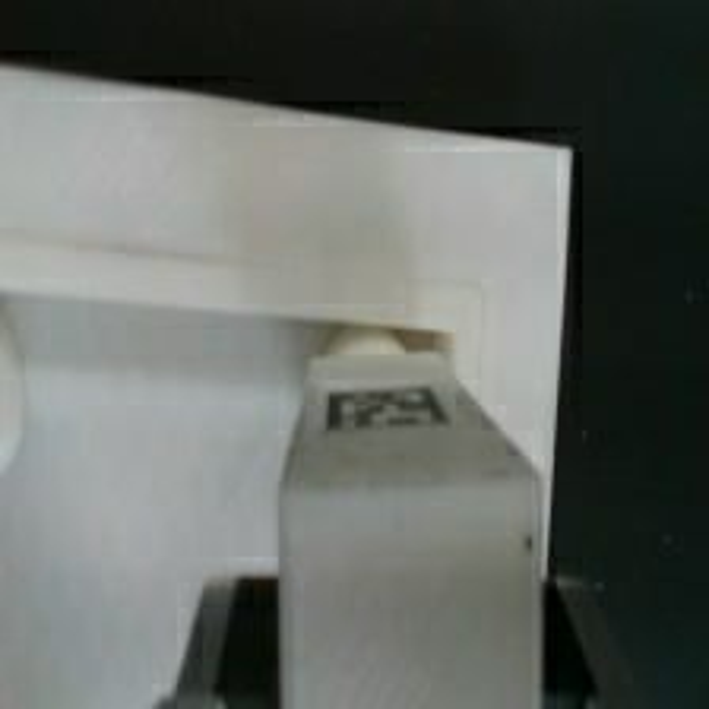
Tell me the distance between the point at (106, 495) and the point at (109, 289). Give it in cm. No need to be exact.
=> 5 cm.
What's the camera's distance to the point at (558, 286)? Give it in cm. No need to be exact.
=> 13 cm.
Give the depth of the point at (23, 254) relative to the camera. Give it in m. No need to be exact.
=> 0.12 m.
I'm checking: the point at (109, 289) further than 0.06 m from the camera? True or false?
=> True.
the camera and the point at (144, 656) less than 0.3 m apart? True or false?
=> True.
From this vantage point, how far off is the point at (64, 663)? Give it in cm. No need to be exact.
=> 15 cm.
